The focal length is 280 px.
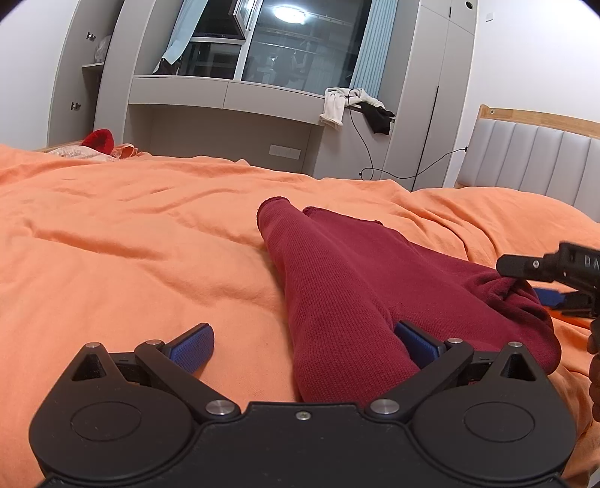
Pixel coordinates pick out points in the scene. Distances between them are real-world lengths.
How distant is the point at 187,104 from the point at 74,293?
1.794 metres

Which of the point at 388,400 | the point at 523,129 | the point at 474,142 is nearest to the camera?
the point at 388,400

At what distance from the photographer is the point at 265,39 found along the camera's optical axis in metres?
1.954

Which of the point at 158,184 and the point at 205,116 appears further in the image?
the point at 205,116

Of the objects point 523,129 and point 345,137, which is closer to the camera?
point 523,129

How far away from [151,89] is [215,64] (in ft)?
2.825

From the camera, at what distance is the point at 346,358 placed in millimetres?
111

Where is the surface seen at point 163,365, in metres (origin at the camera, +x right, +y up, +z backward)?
(-0.044, -0.032, -0.075)

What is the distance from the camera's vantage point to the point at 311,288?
0.492 ft

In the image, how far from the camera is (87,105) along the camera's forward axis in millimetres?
1421

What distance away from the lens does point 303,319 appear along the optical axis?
0.458ft

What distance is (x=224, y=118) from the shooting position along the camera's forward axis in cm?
200.3

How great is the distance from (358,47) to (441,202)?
96.83 inches

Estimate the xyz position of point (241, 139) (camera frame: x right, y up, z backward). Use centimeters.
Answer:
(-51.9, 99.6, -210.5)

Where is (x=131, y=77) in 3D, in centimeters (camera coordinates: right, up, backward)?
(-114.2, 121.2, -128.9)

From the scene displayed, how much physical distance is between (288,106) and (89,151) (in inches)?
48.69

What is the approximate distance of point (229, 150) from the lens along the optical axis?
213.2 centimetres

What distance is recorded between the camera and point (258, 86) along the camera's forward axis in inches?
59.12

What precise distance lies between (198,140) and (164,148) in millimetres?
304

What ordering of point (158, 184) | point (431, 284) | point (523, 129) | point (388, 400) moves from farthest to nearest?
1. point (523, 129)
2. point (158, 184)
3. point (431, 284)
4. point (388, 400)

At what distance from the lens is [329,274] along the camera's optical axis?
0.505ft

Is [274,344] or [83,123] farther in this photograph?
[83,123]

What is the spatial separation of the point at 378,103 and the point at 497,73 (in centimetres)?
95.1
